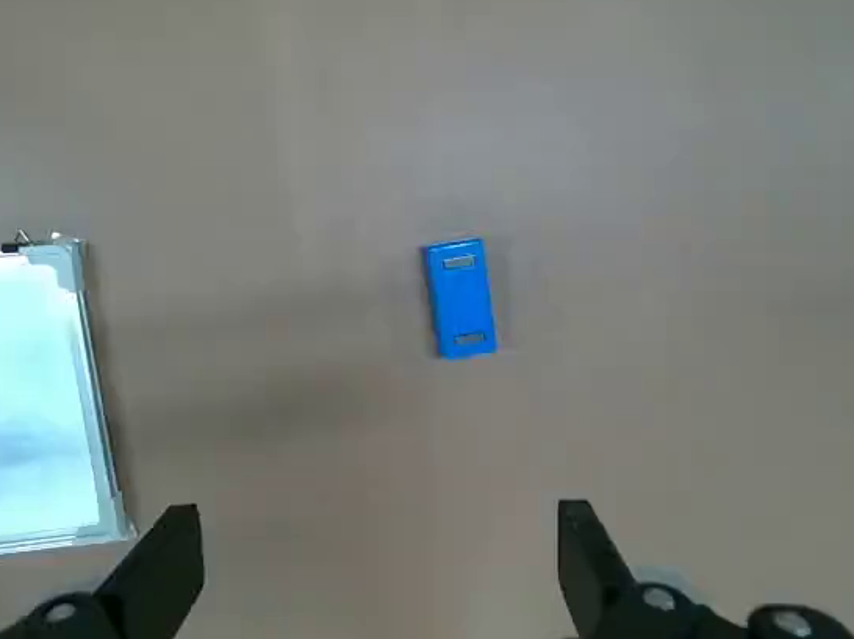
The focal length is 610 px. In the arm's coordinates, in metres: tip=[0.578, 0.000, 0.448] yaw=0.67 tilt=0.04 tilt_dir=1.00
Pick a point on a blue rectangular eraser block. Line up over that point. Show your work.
Blue rectangular eraser block: at (455, 263)
Going straight down, the gripper lands at: (392, 304)
Error right in the picture ≈ 0.059 m
Error up in the picture ≈ 0.041 m
Picture right, in the arm's axes = (cos(yaw), sin(yaw)) = (cos(0.67), sin(0.67)) = (0.784, 0.621)
Picture up, in the arm's axes = (-sin(yaw), cos(yaw)) = (-0.621, 0.784)
Move = error right × picture right + error up × picture up = 0.059 × (0.784, 0.621) + 0.041 × (-0.621, 0.784) = (0.021, 0.069) m
New position = tip + move = (0.578, 0.000) + (0.021, 0.069) = (0.599, 0.069) m
Length of the move = √(0.021² + 0.069²) = 0.072 m
Lined up before moving (within 0.02 m)? 0.072 ≥ 0.02, so no
